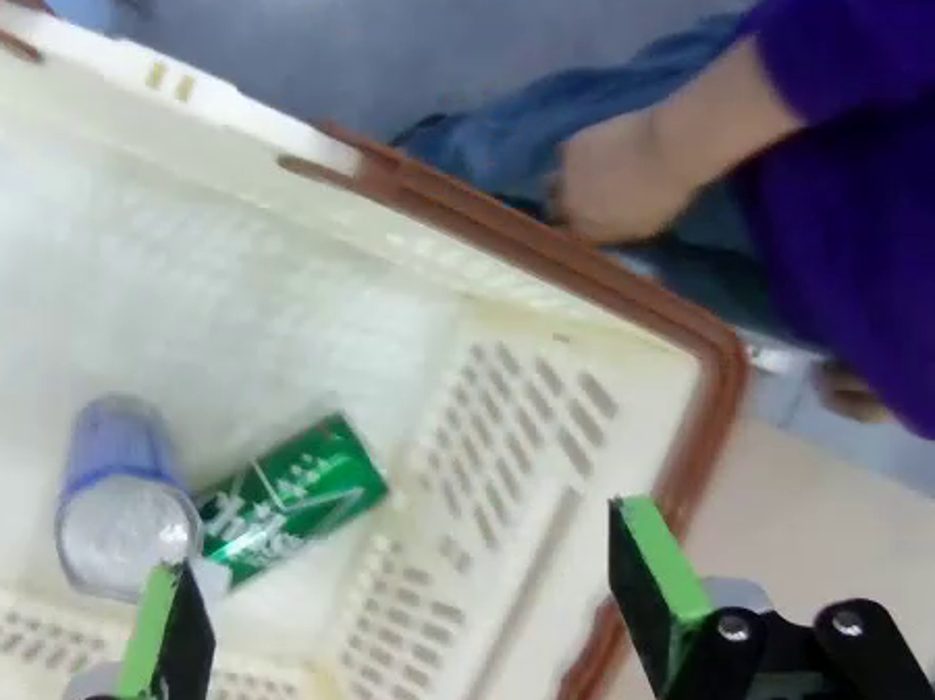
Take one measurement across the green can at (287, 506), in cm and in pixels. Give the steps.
Physical span ~ 4.8 cm
Edges: (258, 458), (308, 542)
Span in the image = sqrt((308 - 258)**2 + (542 - 458)**2) = 98 px
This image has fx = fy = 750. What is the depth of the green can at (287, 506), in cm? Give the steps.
Distance from the camera = focal length * physical span / span in the image = 750 * 4.8 / 98 = 36.7 cm
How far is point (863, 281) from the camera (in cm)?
38.8
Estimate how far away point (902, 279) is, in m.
0.36
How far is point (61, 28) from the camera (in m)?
0.16
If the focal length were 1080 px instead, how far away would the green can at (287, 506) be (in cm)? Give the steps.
Distance from the camera = focal length * physical span / span in the image = 1080 * 4.8 / 98 = 52.9 cm
